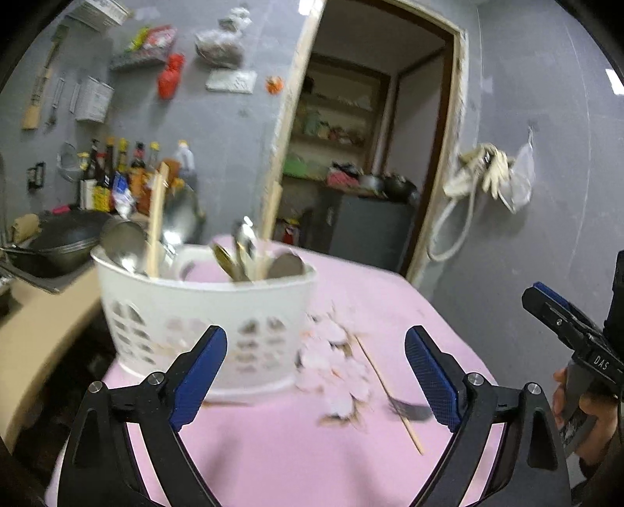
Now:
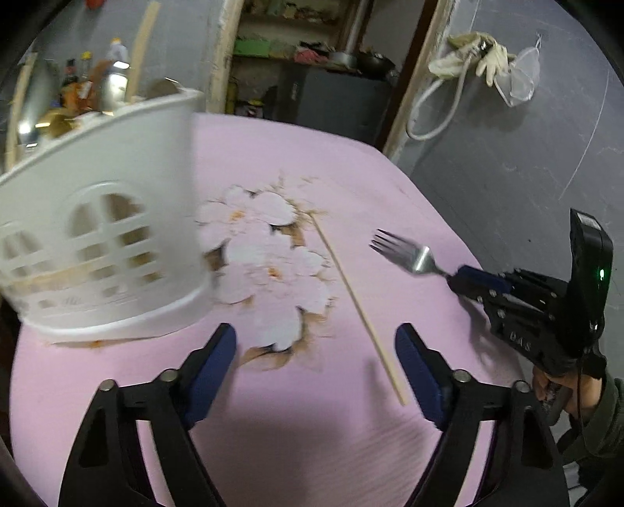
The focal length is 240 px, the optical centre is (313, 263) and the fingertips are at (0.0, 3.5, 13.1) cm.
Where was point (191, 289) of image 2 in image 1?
[283, 377]
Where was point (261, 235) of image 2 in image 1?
[324, 349]
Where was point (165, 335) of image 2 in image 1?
[262, 405]
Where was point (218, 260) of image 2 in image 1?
[297, 362]
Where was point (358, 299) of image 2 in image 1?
[389, 392]
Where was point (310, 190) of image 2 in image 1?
[355, 317]
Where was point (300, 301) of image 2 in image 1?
[352, 391]
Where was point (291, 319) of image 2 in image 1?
[347, 400]
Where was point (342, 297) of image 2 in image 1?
[378, 391]
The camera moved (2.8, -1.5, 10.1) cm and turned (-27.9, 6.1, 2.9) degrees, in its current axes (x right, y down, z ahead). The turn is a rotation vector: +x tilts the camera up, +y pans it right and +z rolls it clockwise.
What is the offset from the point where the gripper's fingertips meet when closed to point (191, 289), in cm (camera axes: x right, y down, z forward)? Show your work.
Match in image 1: (283, 377)
Lens distortion: too large to triangulate
Estimated depth ≈ 12.8 cm
Right of the camera ≈ -7.2 cm
Down from the camera ≈ 1.5 cm
From the fingertips = (right, down, depth) − fingertips = (-7.2, 1.5, 12.8) − (0.0, 3.5, 13.1) = (-7.2, -2.0, -0.3) cm
Would closing now pinch that exact spot? no
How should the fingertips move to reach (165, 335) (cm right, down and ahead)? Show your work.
Match in image 1: (262, 405)
Lens distortion: too large to triangulate
Estimated depth ≈ 12.7 cm
Right of the camera ≈ -9.4 cm
Down from the camera ≈ 4.6 cm
From the fingertips = (right, down, depth) − fingertips = (-9.4, 4.6, 12.7) − (0.0, 3.5, 13.1) = (-9.4, 1.1, -0.4) cm
Would closing now pinch that exact spot? no
